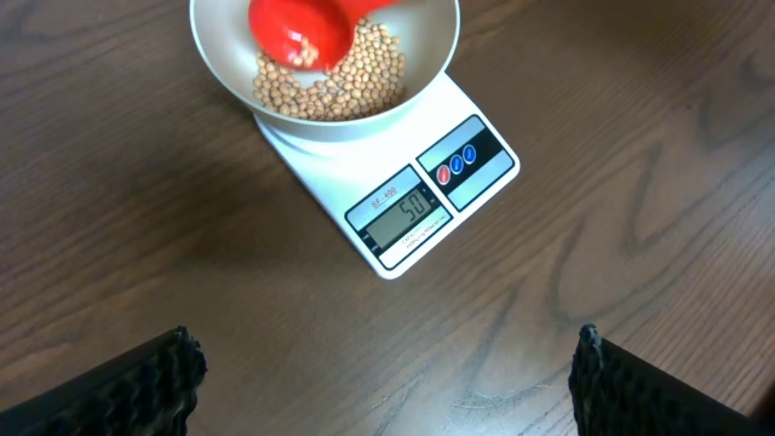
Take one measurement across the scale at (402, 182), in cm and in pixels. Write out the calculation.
Real size ≈ 15.1 cm
Opposite edges: (319, 204), (459, 89)
Apparent size = √((459 − 319)² + (204 − 89)²) = 181 px
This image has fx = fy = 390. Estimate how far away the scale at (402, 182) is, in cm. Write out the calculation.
Depth = focal length × real size ÷ apparent size = 390 × 15.1 ÷ 181 = 32.5 cm
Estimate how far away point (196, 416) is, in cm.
26.3
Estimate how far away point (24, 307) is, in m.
0.269
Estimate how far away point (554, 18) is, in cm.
38.7
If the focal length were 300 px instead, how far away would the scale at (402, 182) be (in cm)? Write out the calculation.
Depth = focal length × real size ÷ apparent size = 300 × 15.1 ÷ 181 = 25.0 cm
